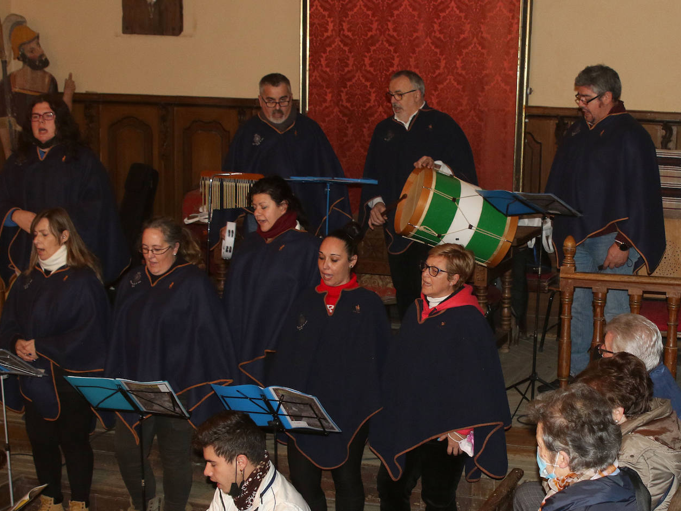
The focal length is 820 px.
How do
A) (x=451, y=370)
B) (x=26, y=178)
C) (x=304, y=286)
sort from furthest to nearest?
(x=26, y=178)
(x=304, y=286)
(x=451, y=370)

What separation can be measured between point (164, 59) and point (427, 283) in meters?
5.26

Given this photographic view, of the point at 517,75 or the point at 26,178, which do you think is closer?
the point at 26,178

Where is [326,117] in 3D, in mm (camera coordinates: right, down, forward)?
(-125, -1277, 7549)

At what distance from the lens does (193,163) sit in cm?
797

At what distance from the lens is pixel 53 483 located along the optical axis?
4.42 metres

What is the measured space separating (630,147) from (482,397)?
178cm

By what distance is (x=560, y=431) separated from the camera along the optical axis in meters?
2.42

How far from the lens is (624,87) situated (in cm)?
677

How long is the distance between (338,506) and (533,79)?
14.7 feet

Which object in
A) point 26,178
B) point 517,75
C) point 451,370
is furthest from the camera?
point 517,75

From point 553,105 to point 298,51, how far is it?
2.40 meters

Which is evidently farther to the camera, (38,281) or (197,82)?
(197,82)

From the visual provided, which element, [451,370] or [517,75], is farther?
[517,75]

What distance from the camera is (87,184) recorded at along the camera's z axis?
16.4 ft

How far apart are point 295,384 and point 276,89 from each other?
2020 millimetres

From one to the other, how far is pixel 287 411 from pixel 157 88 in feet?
17.5

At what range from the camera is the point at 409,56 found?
727cm

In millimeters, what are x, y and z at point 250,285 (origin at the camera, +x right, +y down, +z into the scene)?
(-477, 159, 4319)

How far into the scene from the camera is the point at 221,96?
7.90 meters

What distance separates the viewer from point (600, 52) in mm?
6781

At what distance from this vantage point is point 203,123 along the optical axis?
26.0 feet

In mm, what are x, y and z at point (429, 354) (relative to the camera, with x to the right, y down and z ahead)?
(394, 438, 3620)
